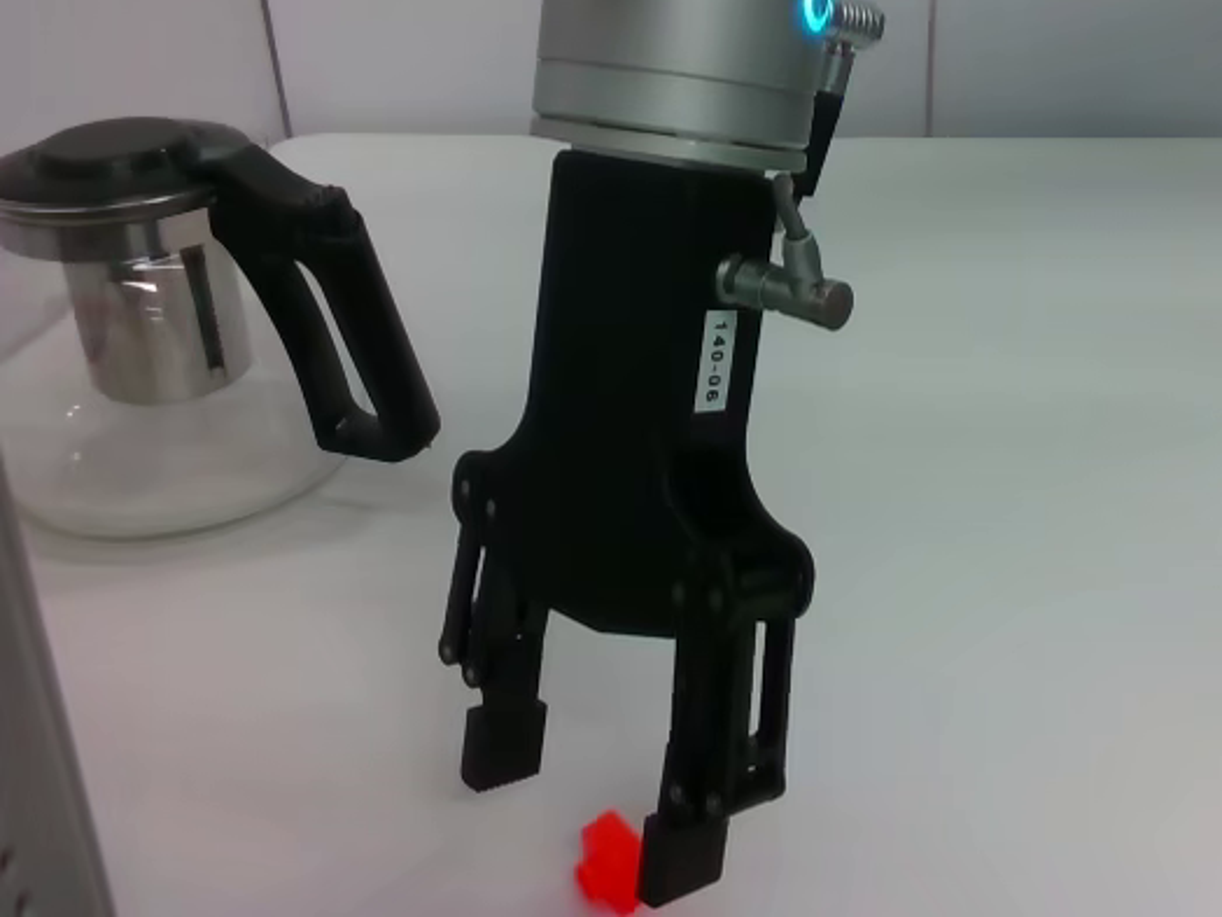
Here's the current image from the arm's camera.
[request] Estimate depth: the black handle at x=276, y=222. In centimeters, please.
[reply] That's 42.8 centimeters.
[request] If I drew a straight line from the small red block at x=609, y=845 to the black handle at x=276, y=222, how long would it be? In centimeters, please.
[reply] About 21.4 centimeters.
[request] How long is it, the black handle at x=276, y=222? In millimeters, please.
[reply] I'd guess 108 millimeters.
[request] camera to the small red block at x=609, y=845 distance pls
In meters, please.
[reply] Roughly 0.324 meters from the viewpoint.
